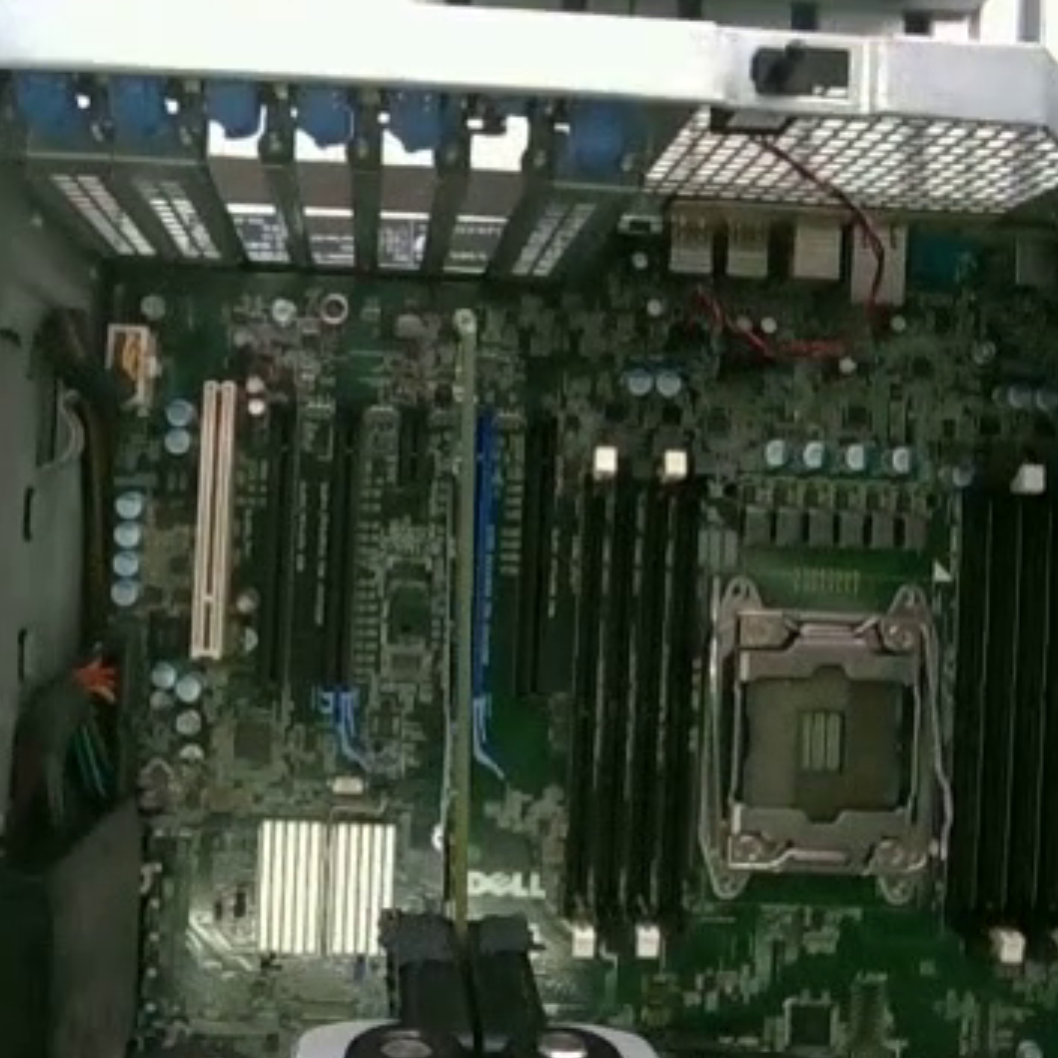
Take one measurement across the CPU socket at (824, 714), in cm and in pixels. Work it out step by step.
True size ~ 8.4 cm
Edge pixels: (819, 874), (828, 613)
Apparent size = sqrt((828 - 819)**2 + (874 - 613)**2) = 261 px
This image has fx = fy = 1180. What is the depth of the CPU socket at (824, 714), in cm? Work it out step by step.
Distance from the camera = focal length * true size / apparent size = 1180 * 8.4 / 261 = 38.0 cm
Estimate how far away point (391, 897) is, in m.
0.372
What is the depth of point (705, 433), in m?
0.384
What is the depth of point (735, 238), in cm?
36.9
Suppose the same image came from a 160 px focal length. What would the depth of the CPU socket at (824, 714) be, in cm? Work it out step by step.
Distance from the camera = focal length * true size / apparent size = 160 * 8.4 / 261 = 5.1 cm
